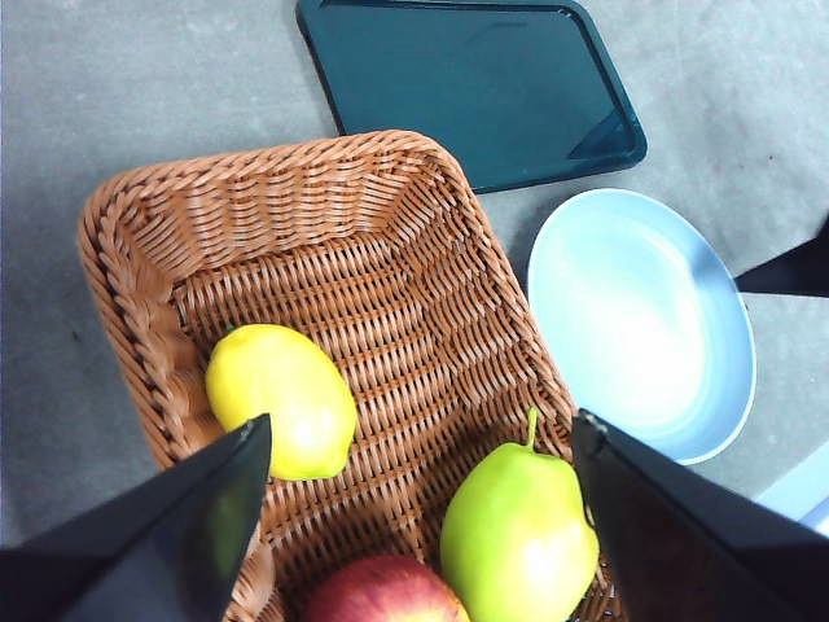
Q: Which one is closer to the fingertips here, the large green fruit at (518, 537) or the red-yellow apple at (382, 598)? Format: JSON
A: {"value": "red-yellow apple"}
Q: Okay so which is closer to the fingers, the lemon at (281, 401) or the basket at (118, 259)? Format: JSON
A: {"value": "lemon"}
